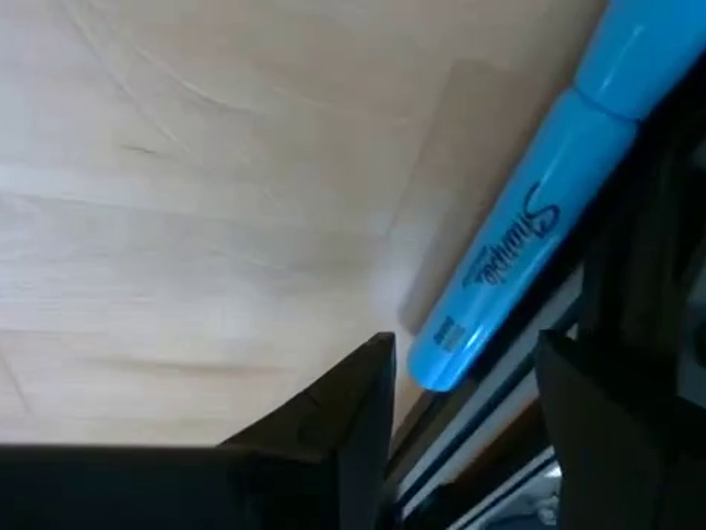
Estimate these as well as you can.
Tell me whether the black frame rail near [636, 280] sits left of the fingers.
Options: Yes | No
Answer:
No
Do we move right or left to line up with the blue marker near [534, 234]?
Options: left | right
Answer:
right
Say whether I should move up or down, in my camera's view, to point at the black frame rail near [636, 280].
Options: up | down
Answer:
up
Give the along-axis distance from the fingertip plane to the blue marker near [534, 234]. [centimeters]
Answer:
1.7 cm
